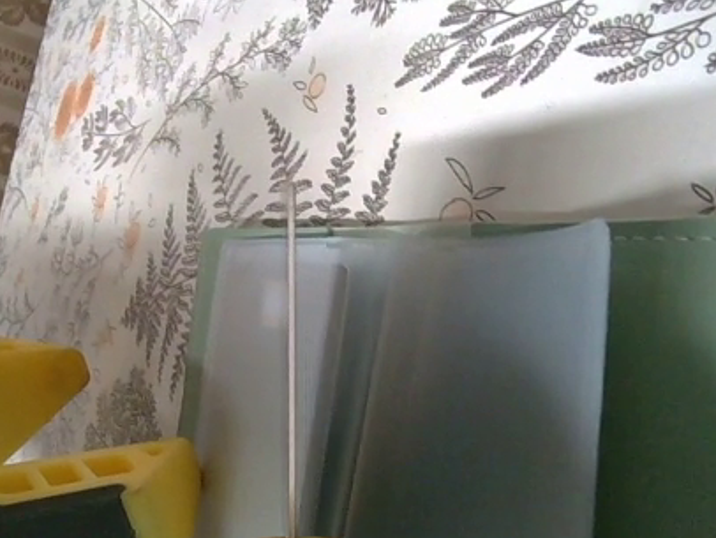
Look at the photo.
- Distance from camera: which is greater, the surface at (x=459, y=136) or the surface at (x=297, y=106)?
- the surface at (x=297, y=106)
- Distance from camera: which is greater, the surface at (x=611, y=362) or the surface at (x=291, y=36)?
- the surface at (x=291, y=36)
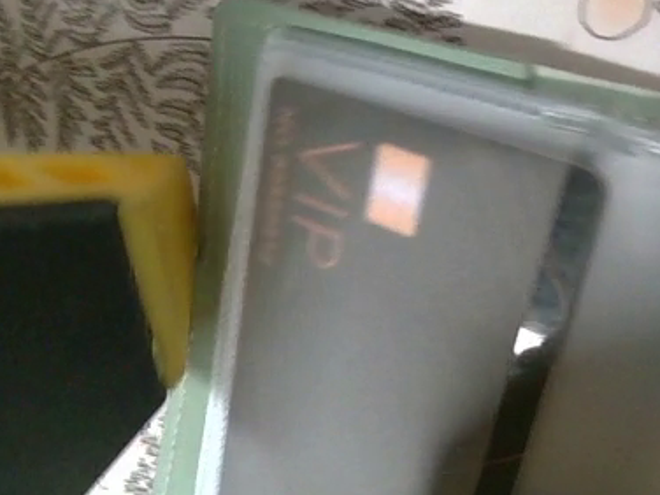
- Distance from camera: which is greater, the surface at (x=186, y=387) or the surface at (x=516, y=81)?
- the surface at (x=186, y=387)
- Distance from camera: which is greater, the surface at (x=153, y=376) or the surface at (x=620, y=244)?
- the surface at (x=153, y=376)
